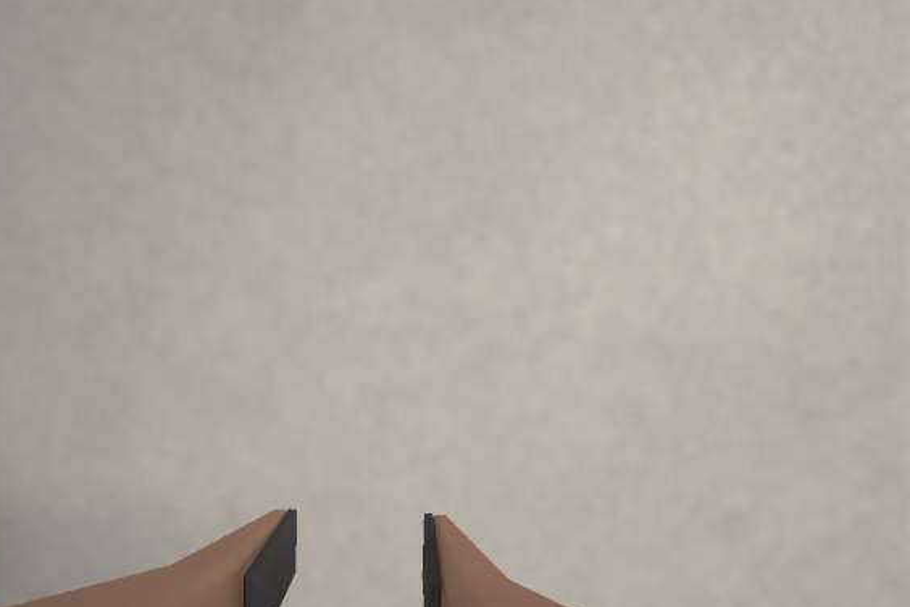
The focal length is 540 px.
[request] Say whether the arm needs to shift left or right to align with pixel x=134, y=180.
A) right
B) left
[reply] B
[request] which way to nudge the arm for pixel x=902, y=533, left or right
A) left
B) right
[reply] B
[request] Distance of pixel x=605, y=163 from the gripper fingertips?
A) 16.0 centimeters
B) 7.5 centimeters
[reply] A
